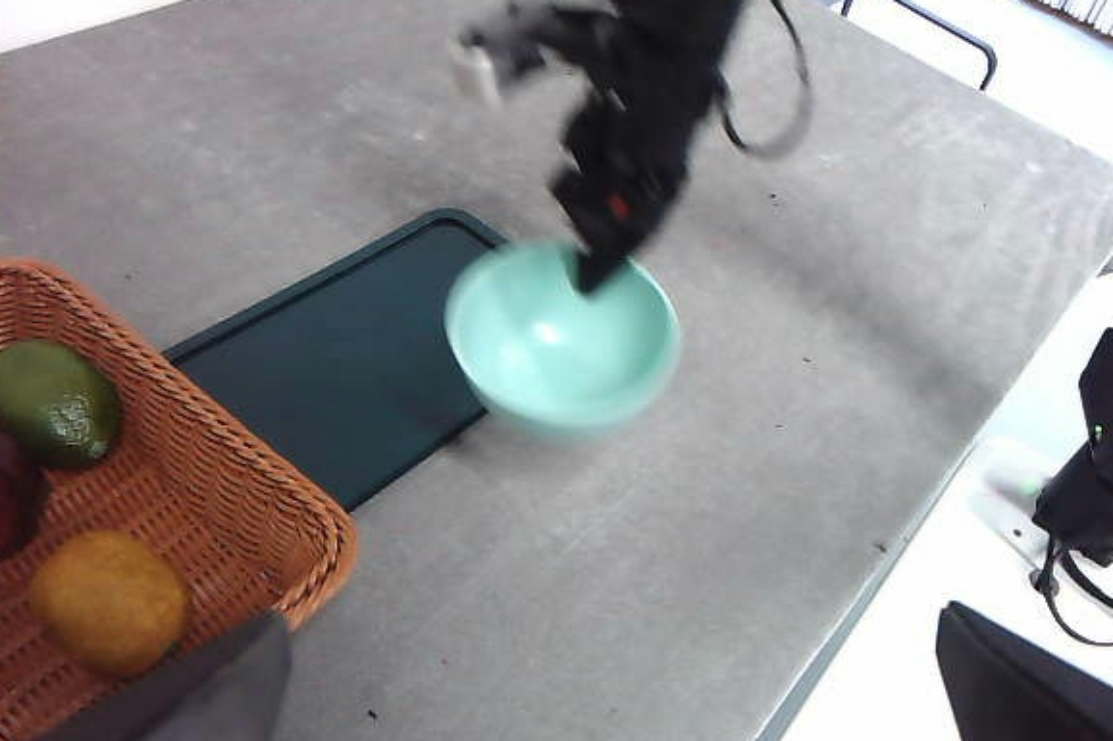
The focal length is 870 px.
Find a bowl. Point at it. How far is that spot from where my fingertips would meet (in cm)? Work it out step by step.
Where the fingertips would meet: pixel (624, 630), depth ~ 12.3 cm
Bowl: pixel (563, 333), depth ~ 53.9 cm
Forward = object depth - fingertip depth = 53.9 - 12.3 = 41.6 cm
Right of the fingertips ~ -3.4 cm
Down from the fingertips ~ -8.3 cm
Distance = sqrt(forward**2 + right**2 + down**2) = sqrt(41.6**2 + (-3.4)**2 + (-8.3)**2) = 42.6 cm
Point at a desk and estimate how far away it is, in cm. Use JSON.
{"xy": [755, 536], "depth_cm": 54.5}
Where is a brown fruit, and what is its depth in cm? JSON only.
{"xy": [108, 601], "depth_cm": 39.4}
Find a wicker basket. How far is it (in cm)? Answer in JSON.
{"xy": [237, 516], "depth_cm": 46.0}
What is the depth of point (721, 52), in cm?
41.6
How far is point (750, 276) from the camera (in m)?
0.706
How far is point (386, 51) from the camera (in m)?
0.815
